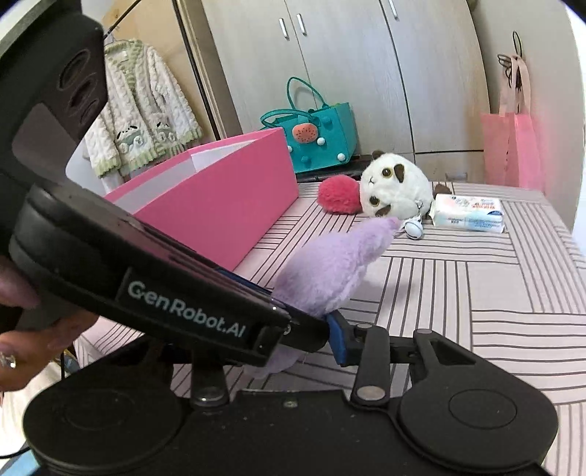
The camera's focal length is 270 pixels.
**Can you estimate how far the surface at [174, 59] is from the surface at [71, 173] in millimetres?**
Roughly 895 mm

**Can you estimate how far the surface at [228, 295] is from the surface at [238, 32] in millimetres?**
Roughly 1208 mm

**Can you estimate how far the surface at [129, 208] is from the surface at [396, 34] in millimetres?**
Roughly 995 mm

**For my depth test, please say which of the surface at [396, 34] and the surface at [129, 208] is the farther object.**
The surface at [396, 34]

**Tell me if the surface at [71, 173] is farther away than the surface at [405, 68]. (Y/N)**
Y

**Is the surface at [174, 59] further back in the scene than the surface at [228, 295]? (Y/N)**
Y

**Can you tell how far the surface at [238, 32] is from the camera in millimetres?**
Roughly 830 mm

